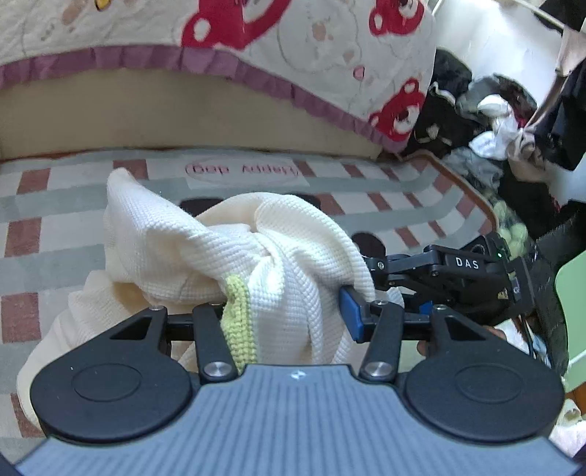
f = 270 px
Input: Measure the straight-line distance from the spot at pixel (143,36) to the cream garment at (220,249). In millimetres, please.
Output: roughly 450 millimetres
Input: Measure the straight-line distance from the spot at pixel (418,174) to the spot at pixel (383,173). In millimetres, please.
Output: roughly 213 millimetres
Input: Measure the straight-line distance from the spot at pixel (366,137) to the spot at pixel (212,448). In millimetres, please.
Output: roughly 883 millimetres
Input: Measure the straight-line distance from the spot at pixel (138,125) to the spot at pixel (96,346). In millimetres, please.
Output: roughly 529 millimetres
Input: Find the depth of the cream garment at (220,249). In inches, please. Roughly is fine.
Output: roughly 5 inches
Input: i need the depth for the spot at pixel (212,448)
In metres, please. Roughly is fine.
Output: roughly 0.04 metres
